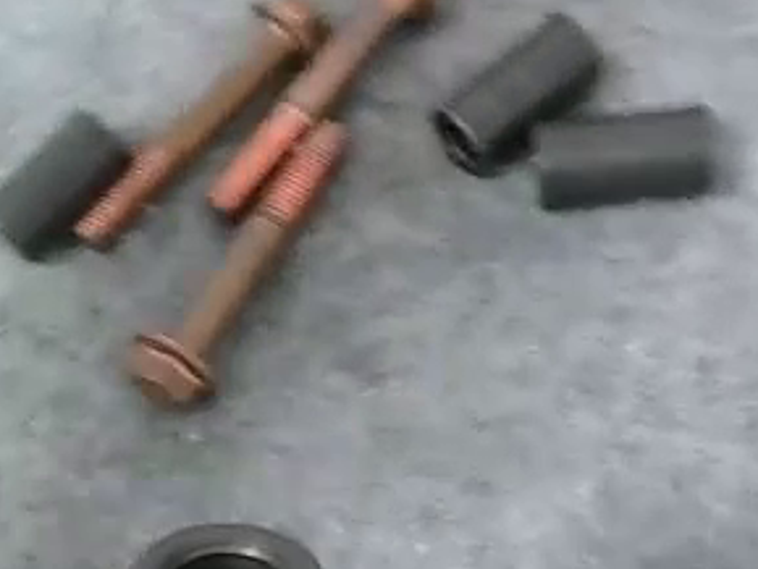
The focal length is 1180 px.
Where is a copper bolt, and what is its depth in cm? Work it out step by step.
Location: (295, 30)
Endpoints: (77, 234), (311, 1)
Span in pixels = sqrt((311 - 77)^2 + (234 - 1)^2) = 330 px
Actual span ≈ 7.4 cm
Distance = focal length * actual span / span in pixels = 1180 * 7.4 / 330 = 26.5 cm
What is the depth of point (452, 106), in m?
0.244
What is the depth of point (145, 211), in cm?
27.3
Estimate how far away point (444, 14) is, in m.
0.274
